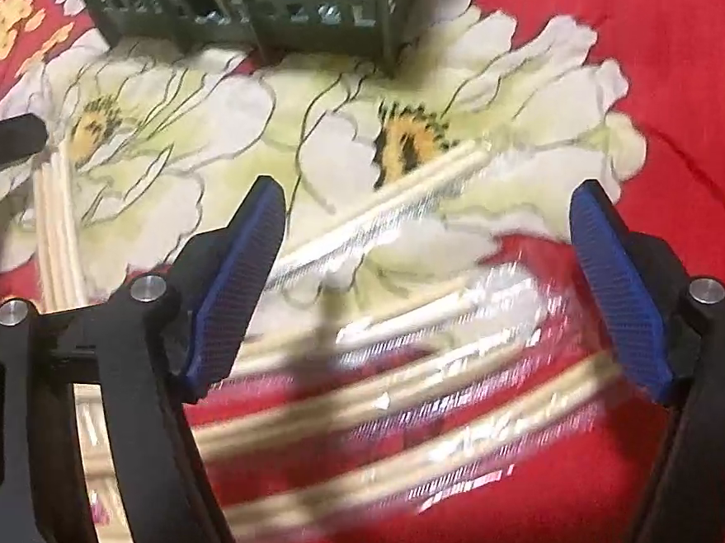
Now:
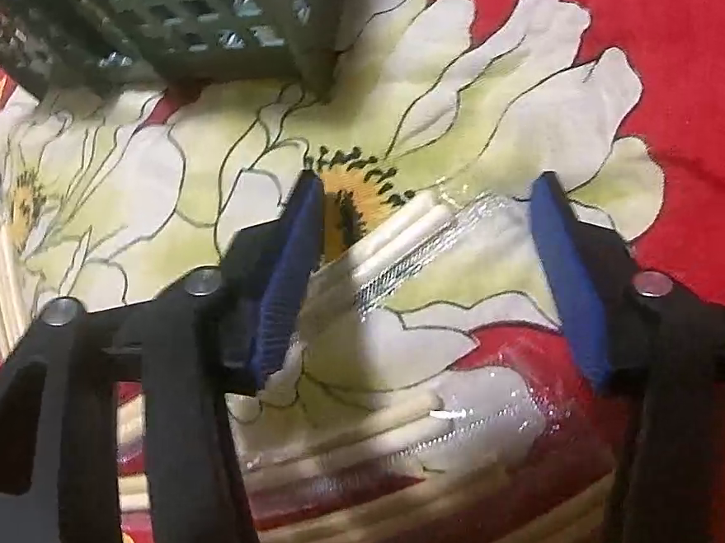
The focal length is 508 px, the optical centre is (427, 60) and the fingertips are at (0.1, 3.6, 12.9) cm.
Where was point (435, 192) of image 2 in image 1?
[476, 142]
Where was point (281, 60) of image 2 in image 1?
[368, 38]
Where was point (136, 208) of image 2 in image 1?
[221, 133]
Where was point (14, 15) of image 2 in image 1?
out of view
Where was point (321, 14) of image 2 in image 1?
[399, 12]
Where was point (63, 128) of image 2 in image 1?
[146, 68]
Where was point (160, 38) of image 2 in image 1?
[269, 4]
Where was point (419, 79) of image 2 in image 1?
[470, 67]
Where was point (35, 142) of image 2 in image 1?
[116, 74]
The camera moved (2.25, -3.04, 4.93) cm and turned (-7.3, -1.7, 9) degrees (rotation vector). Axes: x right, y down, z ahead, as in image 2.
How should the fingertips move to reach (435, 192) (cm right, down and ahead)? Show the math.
Same point in image 1: (476, 142)
Lens distortion: small
Without the rotation = (476, 142) rotated by (7.3, 1.7, -9) degrees = (498, 67)
Parallax in y = 67 - 192 = -125 px
Pixels from centre = 67 - 60 = 7 px
Depth = (focal length * move down - pixels from centre * move ahead) / parallax = (508 * (-3.04) - 7 * 4.93) / (-125) = (-1544.32 - 34.51) / (-125) = -1578.83 / (-125) = 12.6 cm
Right of the camera = (x - centre x) * depth / focal length = (435 - 427) * 12.6 / 508 = 0.2 cm
Down from the camera = (y - centre y) * depth / focal length = (192 - 60) * 12.6 / 508 = 3.3 cm
From the fingertips = (right, down, depth) - fingertips = (0.2, 3.3, 12.6) - (0.1, 3.6, 12.9) = (0.1, -0.3, -0.3) cm
Between the fingers? yes
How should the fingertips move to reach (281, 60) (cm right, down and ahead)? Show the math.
Same point in image 1: (368, 38)
Lens distortion: small
Without the rotation = (368, 38) rotated by (7.3, 1.7, -9) degrees = (375, -19)
Parallax in x = 375 - 281 = 94 px
Pixels from centre = 375 - 427 = -52 px
Depth = (focal length * move right - pixels from centre * move ahead) / parallax = (508 * 2.25 - (-52) * 4.93) / 94 = (1143 - (-256.36)) / 94 = 1399.36 / 94 = 14.9 cm
Right of the camera = (x - centre x) * depth / focal length = (281 - 427) * 14.9 / 508 = -4.3 cm
Down from the camera = (y - centre y) * depth / focal length = (60 - 60) * 14.9 / 508 = 0.0 cm
From the fingertips = (right, down, depth) - fingertips = (-4.3, 0.0, 14.9) - (0.1, 3.6, 12.9) = (-4.4, -3.6, 2.0) cm
Between the fingers? no
